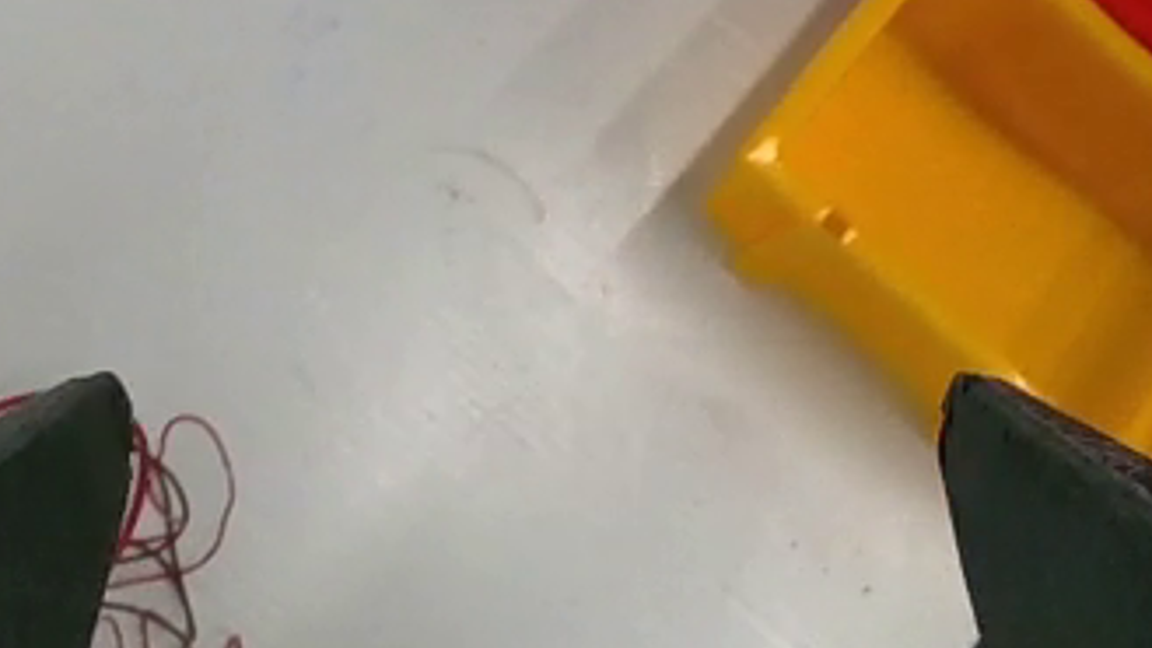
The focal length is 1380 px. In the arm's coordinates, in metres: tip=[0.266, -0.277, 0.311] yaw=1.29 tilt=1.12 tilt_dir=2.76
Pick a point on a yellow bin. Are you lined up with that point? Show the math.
Yellow bin: pixel (985, 183)
Going straight down, the gripper lands at: (365, 509)
Error right in the image ≈ 0.217 m
Error up in the image ≈ 0.116 m
Image right, in the arm's axes = (cos(yaw), sin(yaw)) = (cos(1.29), sin(1.29)) = (0.277, 0.961)
Image up, in the arm's axes = (-sin(yaw), cos(yaw)) = (-0.961, 0.277)
Move = error right × image right + error up × image up = 0.217 × (0.277, 0.961) + 0.116 × (-0.961, 0.277) = (-0.051, 0.241) m
New position = tip + move = (0.266, -0.277) + (-0.051, 0.241) = (0.215, -0.036) m
Length of the move = √((-0.051)² + 0.241²) = 0.246 m
Lined up (within 0.02 m)? 0.246 ≥ 0.02, so no
